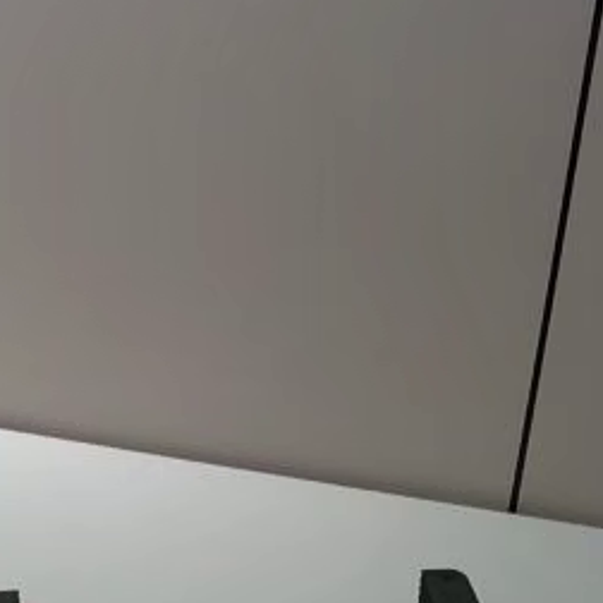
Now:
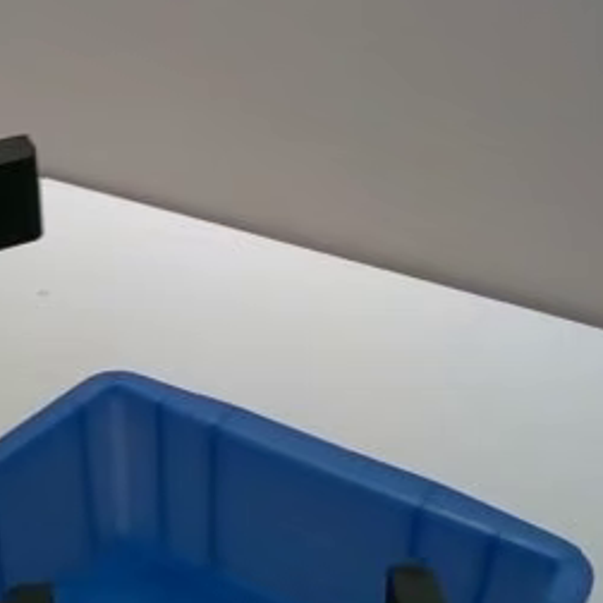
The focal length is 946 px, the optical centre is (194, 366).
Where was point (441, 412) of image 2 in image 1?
[21, 545]
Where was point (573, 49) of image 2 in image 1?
[99, 238]
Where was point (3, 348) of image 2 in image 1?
out of view
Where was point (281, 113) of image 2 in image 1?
out of view
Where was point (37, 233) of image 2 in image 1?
out of view
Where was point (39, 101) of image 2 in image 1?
out of view
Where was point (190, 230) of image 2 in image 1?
out of view
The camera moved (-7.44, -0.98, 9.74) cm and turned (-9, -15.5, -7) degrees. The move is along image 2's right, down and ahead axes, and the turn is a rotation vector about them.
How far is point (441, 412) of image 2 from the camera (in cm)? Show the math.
Same point in image 1: (21, 545)
Lens distortion: small
Corrected for the turn = (21, 545) rotated by (9, 15.5, 7) degrees = (269, 386)
Parallax in x = 269 − 441 = -172 px
Pixels from centre = 269 − 194 = 75 px
Depth = (focal length × move right − pixels from centre × move ahead) ÷ parallax = (946 × (-7.44) − 75 × 9.74) ÷ (-172) = (-7038.24 − 730.5) ÷ (-172) = -7768.74 ÷ (-172) = 45.2 cm
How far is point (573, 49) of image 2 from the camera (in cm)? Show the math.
Same point in image 1: (99, 238)
Lens distortion: small
Corrected for the turn = (99, 238) rotated by (9, 15.5, 7) degrees = (385, 84)
Parallax in x = 385 − 573 = -188 px
Pixels from centre = 385 − 194 = 191 px
Depth = (focal length × move right − pixels from centre × move ahead) ÷ parallax = (946 × (-7.44) − 191 × 9.74) ÷ (-188) = (-7038.24 − 1860.34) ÷ (-188) = -8898.58 ÷ (-188) = 47.3 cm
